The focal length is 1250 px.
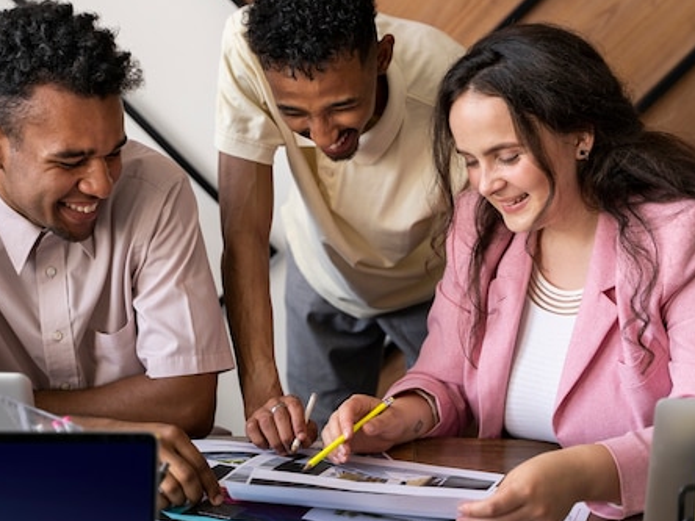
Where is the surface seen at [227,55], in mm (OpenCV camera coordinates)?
(-211, -362, 2198)

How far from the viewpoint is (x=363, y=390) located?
2735mm

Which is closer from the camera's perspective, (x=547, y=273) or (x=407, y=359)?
(x=547, y=273)

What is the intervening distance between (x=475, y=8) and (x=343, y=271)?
78 centimetres

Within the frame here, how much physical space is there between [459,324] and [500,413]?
150 mm

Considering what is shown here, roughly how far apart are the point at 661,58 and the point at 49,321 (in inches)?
59.5

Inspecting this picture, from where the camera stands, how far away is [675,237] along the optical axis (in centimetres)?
170

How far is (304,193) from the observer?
7.47 feet

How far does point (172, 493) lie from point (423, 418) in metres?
0.45

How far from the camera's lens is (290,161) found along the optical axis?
2.24 metres

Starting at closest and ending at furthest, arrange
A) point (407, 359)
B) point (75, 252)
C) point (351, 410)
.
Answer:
point (351, 410) → point (75, 252) → point (407, 359)

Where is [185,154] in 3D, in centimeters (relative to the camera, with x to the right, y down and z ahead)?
(-40, -26, 306)

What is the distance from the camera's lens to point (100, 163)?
181 cm

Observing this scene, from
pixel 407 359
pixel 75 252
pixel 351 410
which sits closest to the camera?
pixel 351 410

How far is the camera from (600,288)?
1732 mm

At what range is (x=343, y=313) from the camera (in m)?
2.59

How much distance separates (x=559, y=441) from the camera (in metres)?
1.73

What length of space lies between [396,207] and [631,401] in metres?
0.72

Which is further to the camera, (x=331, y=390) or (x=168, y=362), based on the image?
(x=331, y=390)

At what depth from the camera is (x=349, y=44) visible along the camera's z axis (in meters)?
1.93

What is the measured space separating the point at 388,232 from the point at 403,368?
32.7 inches

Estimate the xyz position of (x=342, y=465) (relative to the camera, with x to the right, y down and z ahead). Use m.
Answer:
(-0.01, 0.26, 1.58)
